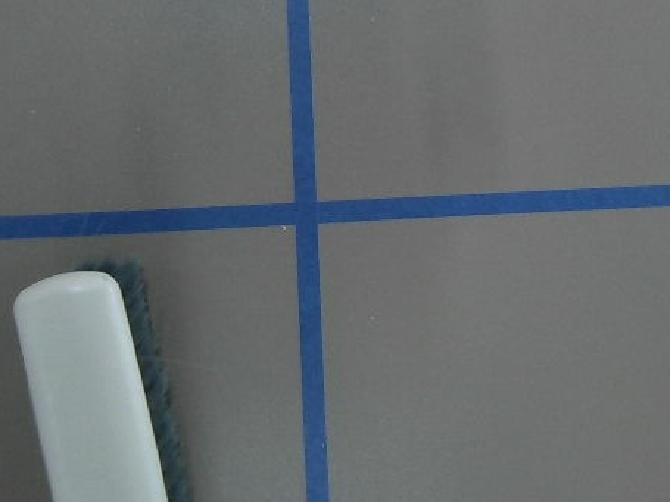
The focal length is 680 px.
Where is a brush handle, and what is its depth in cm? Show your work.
Location: (84, 377)
Edge pixels: (39, 430), (146, 407)
Span in pixels = √((146 − 39)² + (430 − 407)²) = 109 px
Real span ≈ 3.7 cm
Distance = focal length × real span ÷ span in pixels = 680 × 3.7 ÷ 109 = 23.1 cm
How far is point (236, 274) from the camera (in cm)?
29.7
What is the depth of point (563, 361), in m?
0.309
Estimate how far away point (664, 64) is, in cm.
31.6
